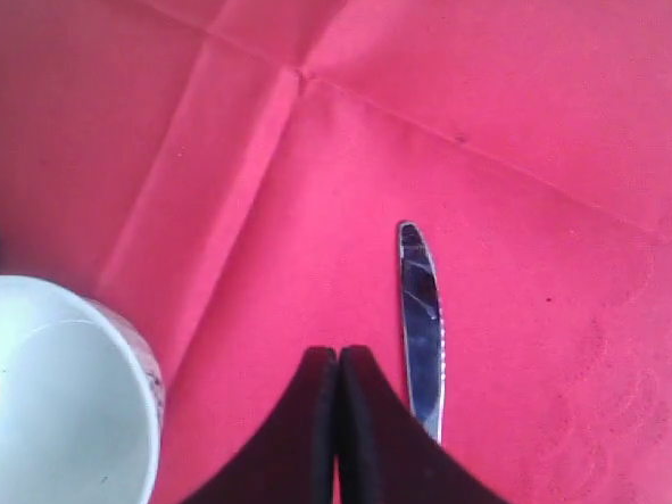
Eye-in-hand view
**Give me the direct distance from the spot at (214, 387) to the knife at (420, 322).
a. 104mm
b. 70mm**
a

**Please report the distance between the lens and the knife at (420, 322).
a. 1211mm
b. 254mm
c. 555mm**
b

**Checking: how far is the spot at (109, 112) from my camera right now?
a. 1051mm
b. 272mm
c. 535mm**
b

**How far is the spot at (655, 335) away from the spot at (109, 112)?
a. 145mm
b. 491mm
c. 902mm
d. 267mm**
d

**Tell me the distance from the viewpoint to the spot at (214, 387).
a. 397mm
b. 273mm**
b

